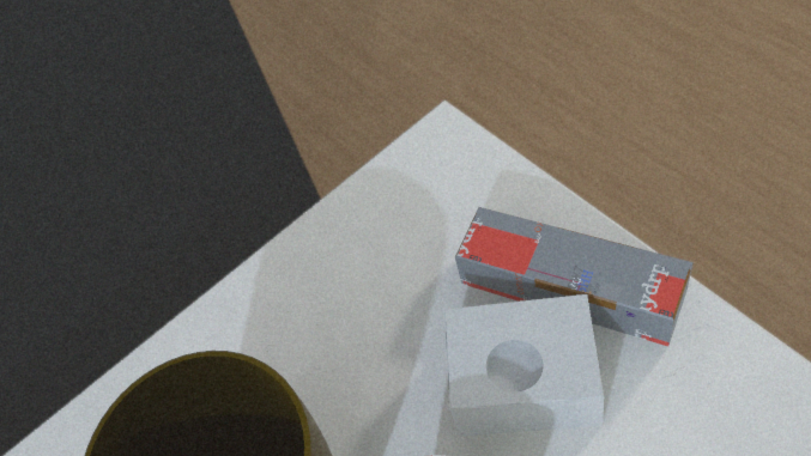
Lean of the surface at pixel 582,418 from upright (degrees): 0
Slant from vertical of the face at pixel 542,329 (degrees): 90
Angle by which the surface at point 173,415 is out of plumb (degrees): 4
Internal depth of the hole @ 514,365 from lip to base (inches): 0.3
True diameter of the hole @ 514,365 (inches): 0.9
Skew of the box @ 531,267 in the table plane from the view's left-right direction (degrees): 24
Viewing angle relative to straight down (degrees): 35
